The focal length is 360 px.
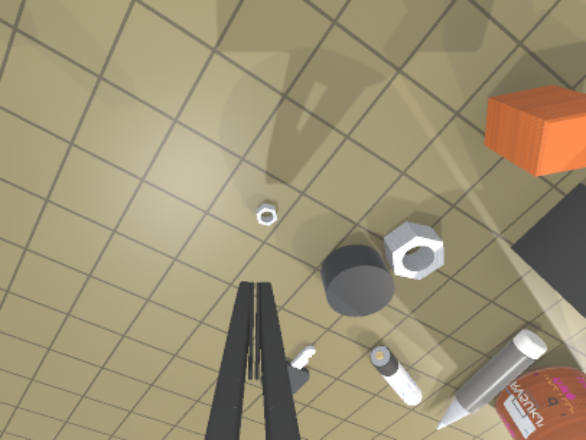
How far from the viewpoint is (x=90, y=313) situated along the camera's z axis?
0.211 meters

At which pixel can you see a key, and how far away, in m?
(299, 370), 0.251 m

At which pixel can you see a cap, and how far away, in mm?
(357, 280), 193 mm

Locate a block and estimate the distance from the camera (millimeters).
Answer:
(552, 129), 137 millimeters

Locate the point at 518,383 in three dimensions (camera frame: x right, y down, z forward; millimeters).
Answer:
(152, 109, 275)

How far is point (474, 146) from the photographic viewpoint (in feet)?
0.582

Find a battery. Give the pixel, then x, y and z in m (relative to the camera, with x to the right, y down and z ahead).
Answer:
[396, 375], at (0.063, 0.096, 0.246)

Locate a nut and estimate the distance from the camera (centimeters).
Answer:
[269, 218], 18.5 centimeters

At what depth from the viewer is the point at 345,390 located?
0.274 metres

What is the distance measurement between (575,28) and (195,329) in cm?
24.3

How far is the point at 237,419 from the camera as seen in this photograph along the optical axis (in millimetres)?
97

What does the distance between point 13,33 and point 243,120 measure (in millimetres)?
99

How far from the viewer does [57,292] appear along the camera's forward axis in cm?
19.9

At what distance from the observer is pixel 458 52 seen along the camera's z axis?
0.498 feet

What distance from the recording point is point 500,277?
8.96 inches

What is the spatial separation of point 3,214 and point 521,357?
1.020 feet

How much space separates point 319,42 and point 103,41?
3.51 inches

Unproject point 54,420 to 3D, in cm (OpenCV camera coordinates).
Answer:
(-17.8, 14.6, 26.4)

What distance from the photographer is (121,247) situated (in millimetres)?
187
